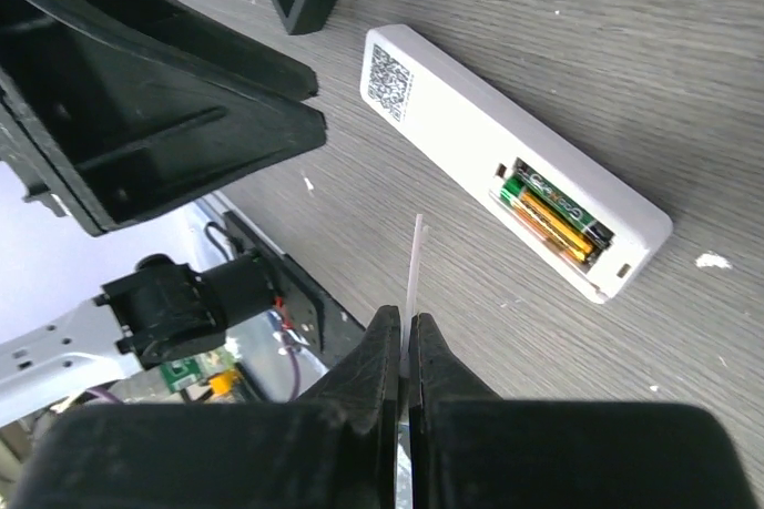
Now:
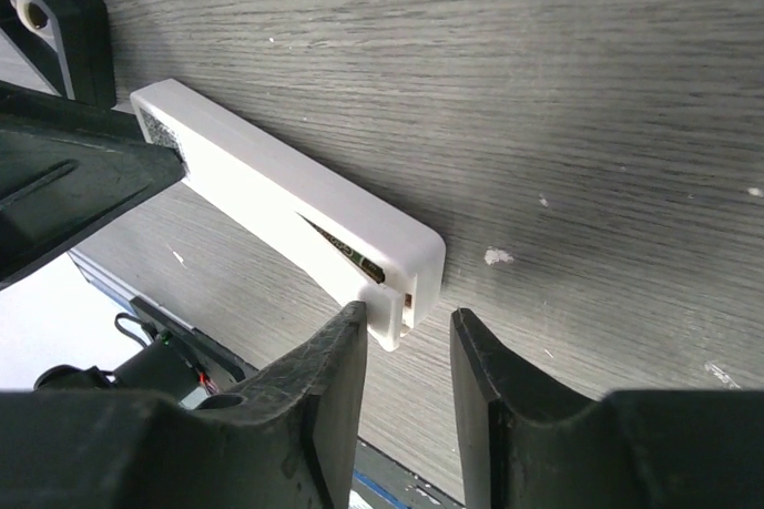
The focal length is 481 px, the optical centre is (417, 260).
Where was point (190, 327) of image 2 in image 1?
[280, 252]
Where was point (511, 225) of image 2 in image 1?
[748, 237]
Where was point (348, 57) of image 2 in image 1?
[643, 48]
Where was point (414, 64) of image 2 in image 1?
[719, 71]
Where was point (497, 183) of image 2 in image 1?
[753, 196]
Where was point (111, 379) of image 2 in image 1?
[198, 280]
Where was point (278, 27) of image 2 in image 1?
[573, 3]
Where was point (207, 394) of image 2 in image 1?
[277, 318]
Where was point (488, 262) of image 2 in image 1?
[699, 264]
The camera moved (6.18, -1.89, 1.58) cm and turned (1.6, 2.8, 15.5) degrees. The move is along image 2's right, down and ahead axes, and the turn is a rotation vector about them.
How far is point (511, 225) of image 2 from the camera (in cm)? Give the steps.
In image 1: (748, 237)
Lens distortion: small
With the camera's turn undone = (748, 237) rotated by (-1.6, -2.8, -15.5) degrees = (698, 169)
Parallax in x = 698 - 511 = 187 px
Pixels from centre = 698 - 417 = 281 px
Depth = (focal length · move right - pixels from centre · move ahead) / parallax = (481 · 6.18 - 281 · 1.58) / 187 = (2972.58 - 443.98) / 187 = 2528.6 / 187 = 13.5 cm
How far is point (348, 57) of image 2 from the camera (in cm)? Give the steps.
In image 1: (643, 48)
Lens distortion: small
With the camera's turn undone = (643, 48) rotated by (-1.6, -2.8, -15.5) degrees = (552, 20)
Parallax in x = 552 - 348 = 204 px
Pixels from centre = 552 - 417 = 135 px
Depth = (focal length · move right - pixels from centre · move ahead) / parallax = (481 · 6.18 - 135 · 1.58) / 204 = (2972.58 - 213.3) / 204 = 2759.28 / 204 = 13.5 cm
